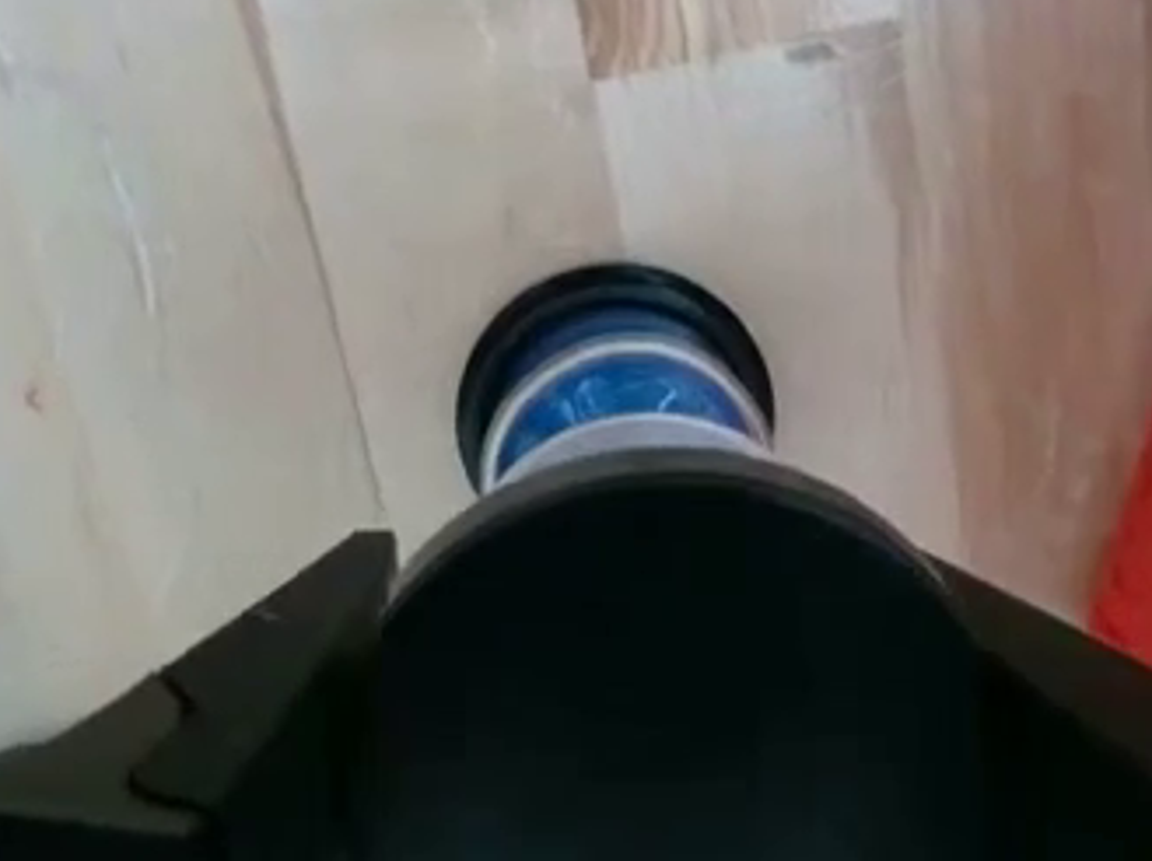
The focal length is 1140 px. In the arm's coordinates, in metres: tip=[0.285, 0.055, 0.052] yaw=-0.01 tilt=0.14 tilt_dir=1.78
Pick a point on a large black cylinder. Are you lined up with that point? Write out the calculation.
Large black cylinder: pixel (663, 719)
Going straight down, the gripper lands at: (635, 588)
Error right in the image ≈ -0.001 m
Error up in the image ≈ 0.005 m, after correcting for the viewing angle (in raw pixels, the point is below the landing spot)
Image right, in the arm's axes = (cos(yaw), sin(yaw)) = (cos(-0.01), sin(-0.01)) = (1.000, -0.010)
Image up, in the arm's axes = (-sin(yaw), cos(yaw)) = (0.010, 1.000)
Move = error right · image right + error up · image up = -0.001 · (1.000, -0.010) + 0.005 · (0.010, 1.000) = (-0.001, 0.005) m
Target = tip + move = (0.285, 0.055) + (-0.001, 0.005) = (0.284, 0.060) m
Distance to move = √((-0.001)² + 0.005²) = 0.005 m
Lined up (within 0.02 m)? 0.005 < 0.02, so yes
